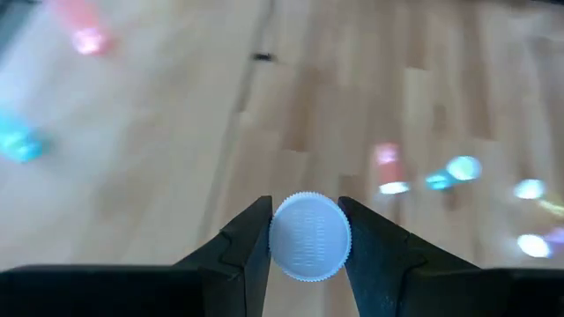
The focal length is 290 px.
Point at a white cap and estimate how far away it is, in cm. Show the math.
Position in the image: (310, 238)
Edges: (290, 276), (329, 199)
Apparent span = sqrt((329 - 290)^2 + (276 - 199)^2) = 86 px
Actual span ≈ 2.7 cm
Depth = focal length * actual span / apparent span = 290 * 2.7 / 86 = 9.1 cm
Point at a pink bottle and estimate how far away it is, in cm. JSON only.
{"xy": [89, 33], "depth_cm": 23.5}
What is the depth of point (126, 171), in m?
0.205
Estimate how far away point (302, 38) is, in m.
0.446
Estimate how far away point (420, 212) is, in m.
0.359
